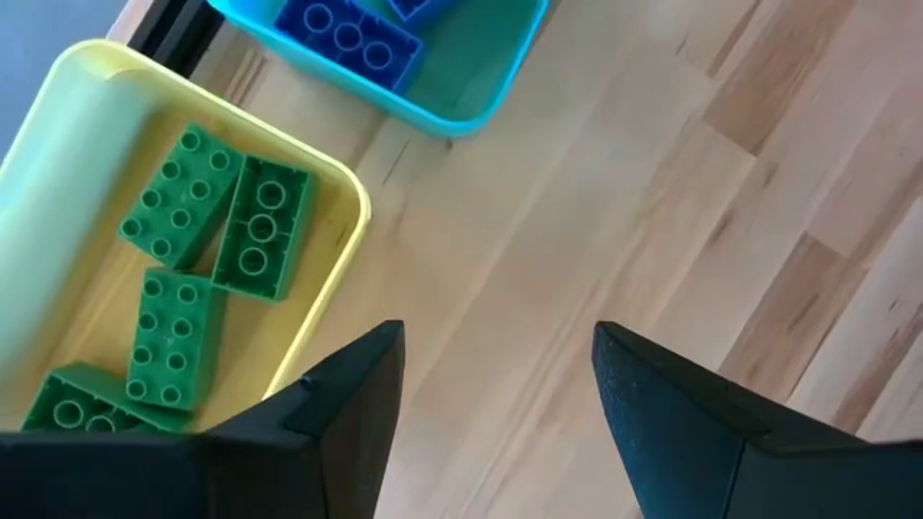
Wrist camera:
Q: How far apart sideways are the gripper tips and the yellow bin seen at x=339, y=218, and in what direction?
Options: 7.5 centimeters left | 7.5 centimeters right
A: 7.5 centimeters left
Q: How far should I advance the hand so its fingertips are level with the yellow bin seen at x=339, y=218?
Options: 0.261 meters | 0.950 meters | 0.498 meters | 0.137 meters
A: 0.137 meters
